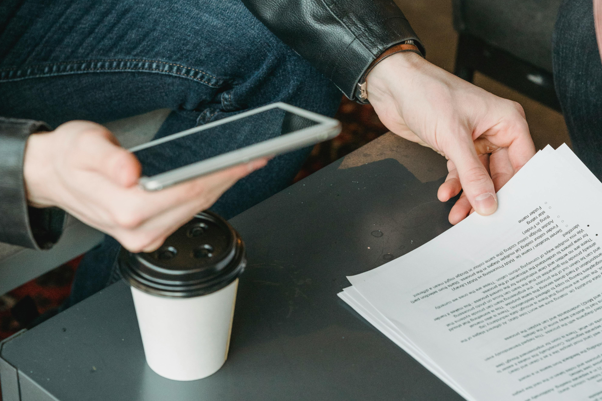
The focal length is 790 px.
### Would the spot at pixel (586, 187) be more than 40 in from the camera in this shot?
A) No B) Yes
A) No

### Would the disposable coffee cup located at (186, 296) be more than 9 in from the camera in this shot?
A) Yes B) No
A) Yes

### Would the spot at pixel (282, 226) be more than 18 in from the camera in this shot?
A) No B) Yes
B) Yes

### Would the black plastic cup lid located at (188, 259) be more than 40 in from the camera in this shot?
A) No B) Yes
A) No

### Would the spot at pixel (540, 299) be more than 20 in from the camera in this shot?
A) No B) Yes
B) Yes

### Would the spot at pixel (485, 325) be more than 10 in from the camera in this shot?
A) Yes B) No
A) Yes

